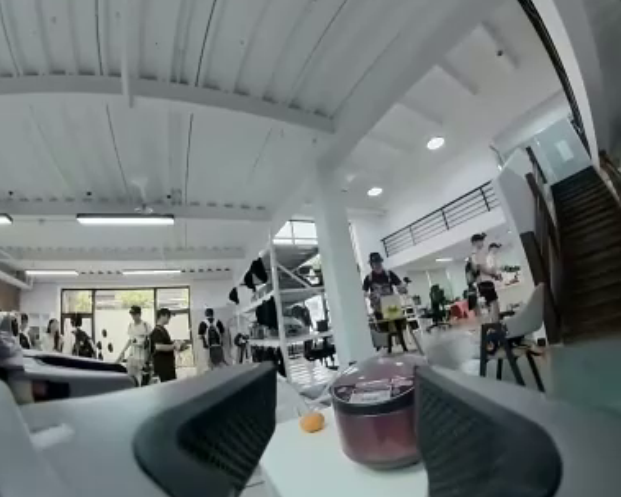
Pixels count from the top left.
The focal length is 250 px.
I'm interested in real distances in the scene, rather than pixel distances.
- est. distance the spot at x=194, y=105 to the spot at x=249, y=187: 1.5 metres
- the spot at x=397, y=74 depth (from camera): 1.4 metres
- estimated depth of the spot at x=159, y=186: 2.7 metres
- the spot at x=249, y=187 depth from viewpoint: 3.1 metres
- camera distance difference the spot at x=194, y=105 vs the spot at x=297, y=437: 0.9 metres
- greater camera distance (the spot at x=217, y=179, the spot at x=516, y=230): The spot at x=217, y=179
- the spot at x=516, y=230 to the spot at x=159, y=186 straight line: 4.1 metres
